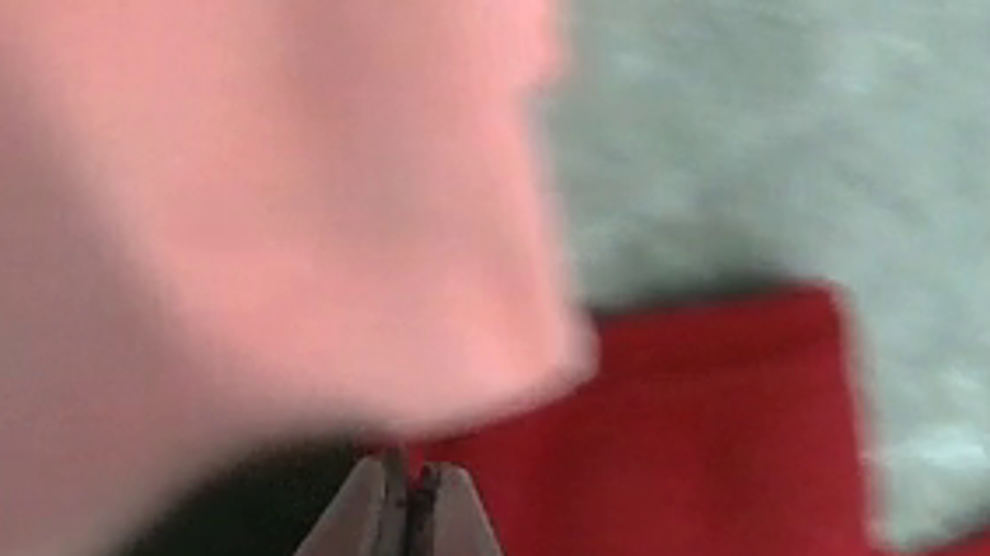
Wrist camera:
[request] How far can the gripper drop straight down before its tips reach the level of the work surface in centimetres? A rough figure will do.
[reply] 4 cm.
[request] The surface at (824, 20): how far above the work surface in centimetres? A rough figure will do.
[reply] 0 cm.
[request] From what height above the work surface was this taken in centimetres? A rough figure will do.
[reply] 15 cm.
